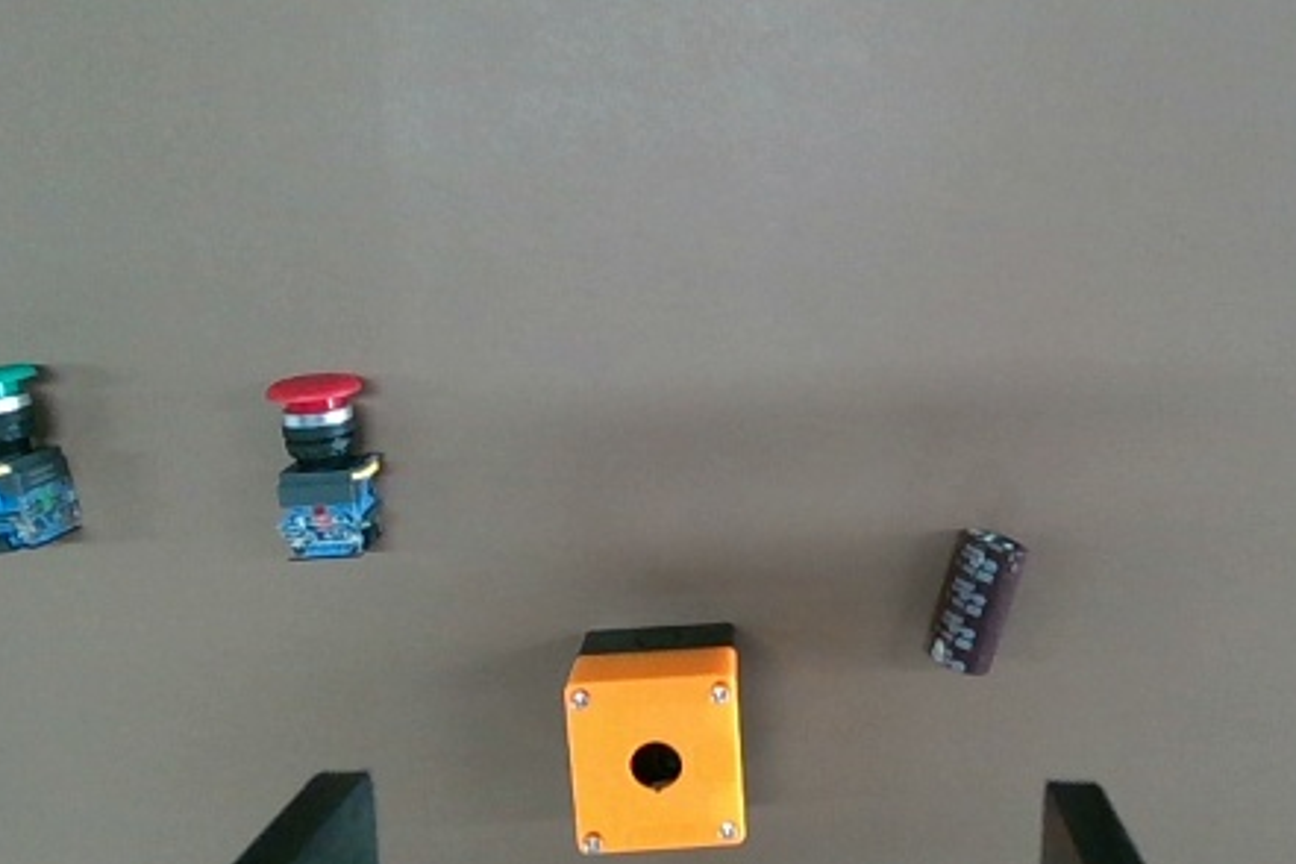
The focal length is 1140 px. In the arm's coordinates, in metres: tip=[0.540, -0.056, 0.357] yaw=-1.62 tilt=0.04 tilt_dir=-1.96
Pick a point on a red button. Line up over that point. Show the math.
Red button: pixel (312, 392)
Spot straight below the gripper: (731, 423)
Error right in the image ~ -0.177 m
Error up in the image ~ 0.021 m
Image right, in the arm's axes = (cos(yaw), sin(yaw)) = (cos(-1.62), sin(-1.62)) = (-0.049, -0.999)
Image up, in the arm's axes = (-sin(yaw), cos(yaw)) = (0.999, -0.049)
Move = error right * image right + error up * image up = -0.177 * (-0.049, -0.999) + 0.021 * (0.999, -0.049) = (0.030, 0.176) m
Goal = tip + move = (0.540, -0.056) + (0.030, 0.176) = (0.570, 0.120) m
Distance to move = sqrt(0.030**2 + 0.176**2) = 0.179 m
Lined up to begin with (within 0.02 m)? 0.179 >= 0.02, so no
